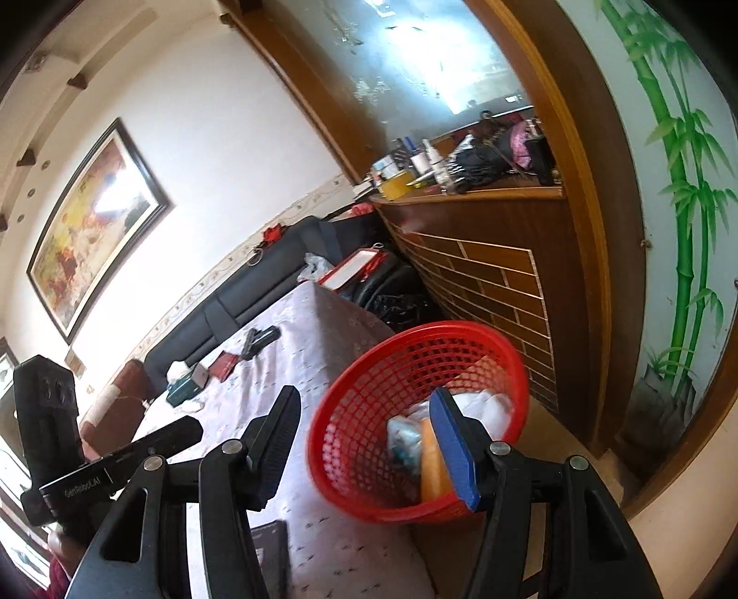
- Of the two, the orange box @ (433, 469) and the teal snack packet @ (403, 437), which is closest to the camera? Answer in a sentence.
- The closer one is the orange box.
- What's the distance from my viewpoint to the tissue box @ (184, 387)? Round it. Answer in a sentence.
- It's about 65 cm away.
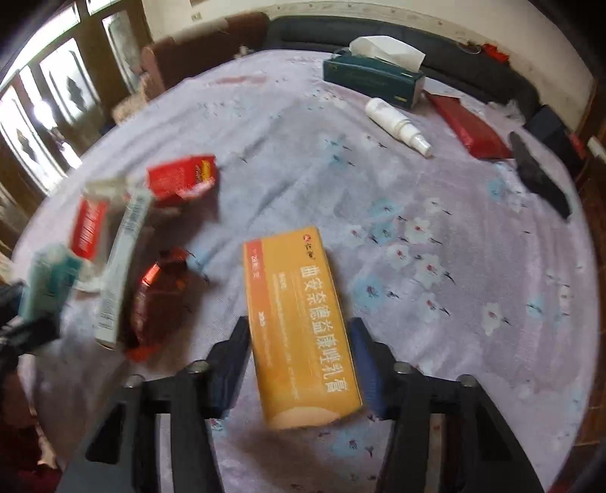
- Of the two, the counter @ (436, 303) and the orange box @ (299, 326), which is closest to the camera? Answer in a sentence.
- The closer one is the orange box.
- What's the distance from my viewpoint to the spot at (245, 154)? Round it. Answer in a sentence.
- It's about 21 cm away.
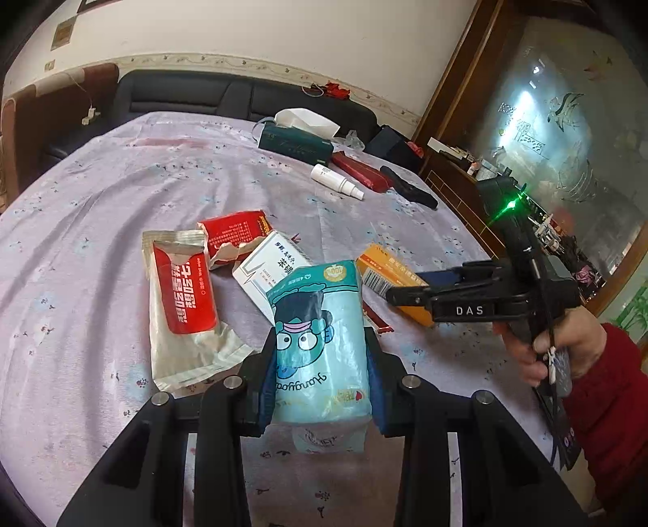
- Of the two, the spot at (175, 228) and the spot at (157, 384), which is closest to the camera? Answer in a sentence.
- The closer one is the spot at (157, 384).
- What's the distance from my viewpoint to the spot at (237, 275)? Round it. Answer in a sentence.
- It's about 19 cm away.
